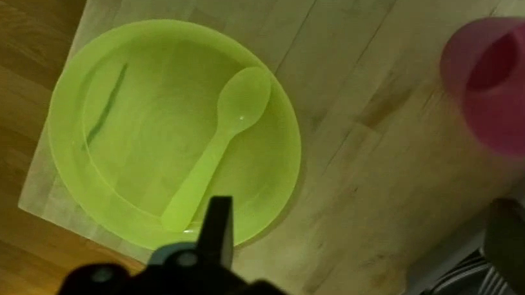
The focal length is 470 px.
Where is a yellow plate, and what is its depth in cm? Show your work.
Position in the image: (131, 118)
Endpoints: (50, 140), (297, 125)
Size in the image = √((297 − 50)² + (140 − 125)²) = 247 px
True size ≈ 18.2 cm
Distance = focal length × true size ÷ size in the image = 470 × 18.2 ÷ 247 = 34.6 cm
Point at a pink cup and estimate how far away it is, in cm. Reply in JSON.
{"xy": [524, 66], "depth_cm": 29.4}
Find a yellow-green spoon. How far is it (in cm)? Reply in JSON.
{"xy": [246, 91], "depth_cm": 33.6}
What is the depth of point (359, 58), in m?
0.334
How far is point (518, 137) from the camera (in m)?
0.274
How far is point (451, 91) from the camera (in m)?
0.323
